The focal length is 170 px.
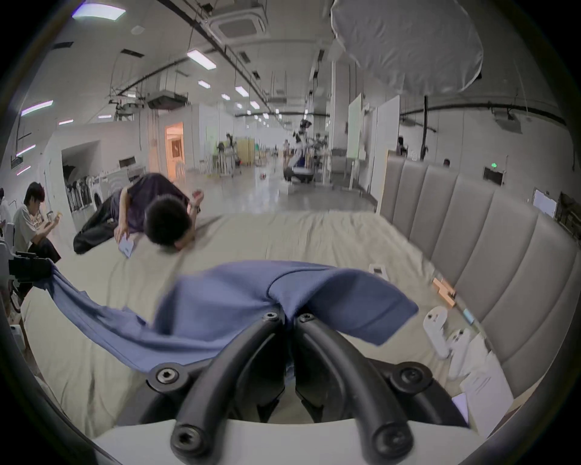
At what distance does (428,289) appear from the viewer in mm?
399

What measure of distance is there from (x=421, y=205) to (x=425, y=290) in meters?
0.341

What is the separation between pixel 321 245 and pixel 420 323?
42.7cm

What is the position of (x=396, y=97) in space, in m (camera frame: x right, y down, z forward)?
(1.487, -1.894, 1.599)

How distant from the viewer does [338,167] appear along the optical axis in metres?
4.839

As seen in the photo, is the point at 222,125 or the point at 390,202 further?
the point at 222,125

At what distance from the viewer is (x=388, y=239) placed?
0.666 m

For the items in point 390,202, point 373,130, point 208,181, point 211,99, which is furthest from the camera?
point 211,99

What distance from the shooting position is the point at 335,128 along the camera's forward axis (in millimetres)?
4681

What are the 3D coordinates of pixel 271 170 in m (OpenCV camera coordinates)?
(-0.641, -2.123, 5.573)

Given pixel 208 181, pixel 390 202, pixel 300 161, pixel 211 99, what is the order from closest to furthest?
pixel 390 202 → pixel 300 161 → pixel 208 181 → pixel 211 99

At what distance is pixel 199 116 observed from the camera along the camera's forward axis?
16.757 ft

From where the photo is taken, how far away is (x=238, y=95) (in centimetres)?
543.9

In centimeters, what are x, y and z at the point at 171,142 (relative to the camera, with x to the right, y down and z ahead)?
(-502.0, -379.1, 541.2)

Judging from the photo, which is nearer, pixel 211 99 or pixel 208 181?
pixel 208 181

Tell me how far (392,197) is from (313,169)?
3.510 metres

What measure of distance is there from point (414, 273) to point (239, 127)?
7557mm

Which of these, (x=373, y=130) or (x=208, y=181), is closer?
(x=373, y=130)

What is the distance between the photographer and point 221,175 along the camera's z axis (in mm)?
5320

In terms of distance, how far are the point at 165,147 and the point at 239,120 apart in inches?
129.98

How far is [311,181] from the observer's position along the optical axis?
13.376ft

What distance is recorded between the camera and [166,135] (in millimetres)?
5184

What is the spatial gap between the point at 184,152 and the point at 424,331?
25.962 ft
